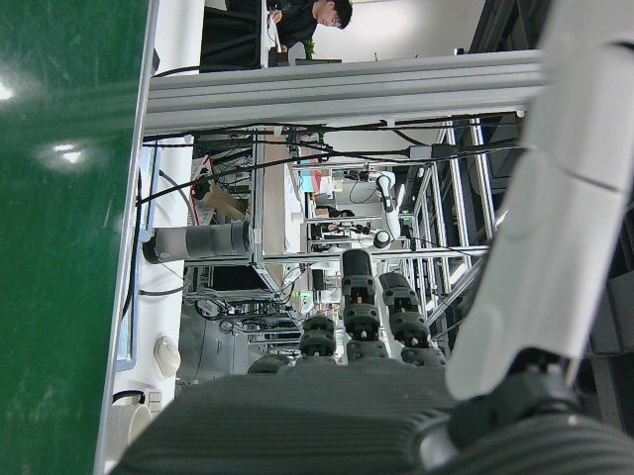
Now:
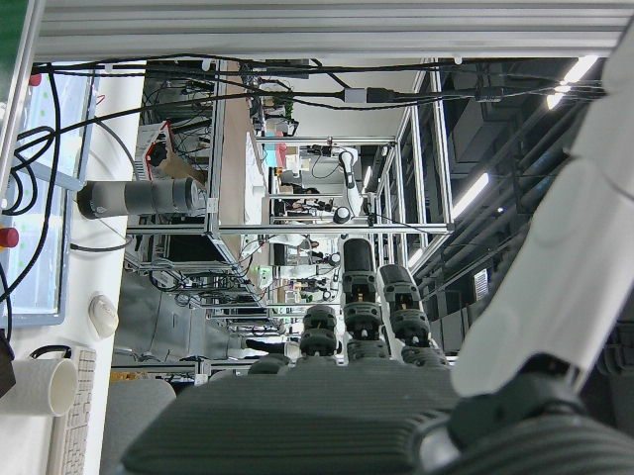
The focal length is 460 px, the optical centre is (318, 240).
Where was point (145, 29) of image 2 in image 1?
[221, 103]
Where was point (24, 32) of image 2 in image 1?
[135, 131]
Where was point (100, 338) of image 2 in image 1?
[164, 378]
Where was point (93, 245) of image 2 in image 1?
[157, 289]
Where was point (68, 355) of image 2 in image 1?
[142, 400]
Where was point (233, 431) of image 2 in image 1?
on the gripper
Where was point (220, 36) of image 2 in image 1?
[291, 105]
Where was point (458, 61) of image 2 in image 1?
[520, 115]
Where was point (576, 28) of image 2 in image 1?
out of view
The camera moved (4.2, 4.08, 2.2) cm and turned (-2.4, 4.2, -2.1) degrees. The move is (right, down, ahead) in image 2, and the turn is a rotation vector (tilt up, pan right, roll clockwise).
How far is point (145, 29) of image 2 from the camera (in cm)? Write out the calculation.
Match in image 1: (221, 103)
Lens distortion: small
With the camera's turn undone = (221, 103) rotated by (2.4, -4.2, 2.1) degrees = (189, 75)
Disparity in y = 75 - 29 = 46 px
Pixels from centre = 75 - 240 = -165 px
Depth = (focal length * move down - pixels from centre * move ahead) / disparity = (460 * 4.08 - (-165) * 2.2) / 46 = (1876.8 - (-363)) / 46 = 2239.8 / 46 = 48.7 cm
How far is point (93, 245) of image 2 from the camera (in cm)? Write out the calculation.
Match in image 1: (157, 289)
Lens distortion: small
With the camera's turn undone = (157, 289) rotated by (2.4, -4.2, 2.1) degrees = (117, 264)
Disparity in x = 117 - 93 = 24 px
Pixels from centre = 117 - 318 = -201 px
Depth = (focal length * move right - pixels from centre * move ahead) / disparity = (460 * 4.2 - (-201) * 2.2) / 24 = (1932 - (-442.2)) / 24 = 2374.2 / 24 = 98.9 cm
